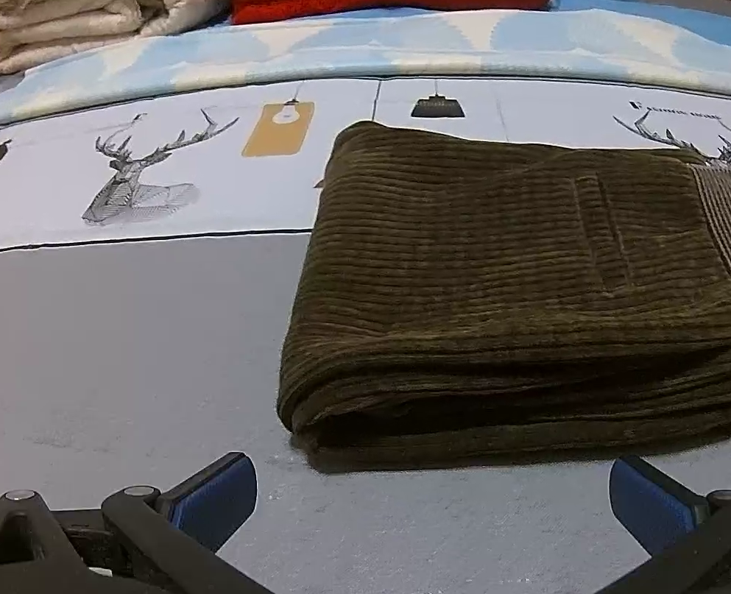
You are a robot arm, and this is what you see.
The estimated depth of the bedcover seen at [46, 350] from the camera is 371 millimetres.
From the viewpoint of this photo, the spot at pixel [514, 88] is 636 millimetres away.
The distance from the camera to the spot at pixel [468, 323] is 287 millimetres.
For the spot at pixel [255, 387] versus the spot at pixel [398, 343], closer to the camera is the spot at pixel [398, 343].
The scene depth at the spot at pixel [411, 2] is 874 millimetres.
The distance from the camera to the spot at pixel [504, 469] is 272 millimetres.
The z-distance from the camera to the spot at pixel [604, 110] is 588 millimetres.
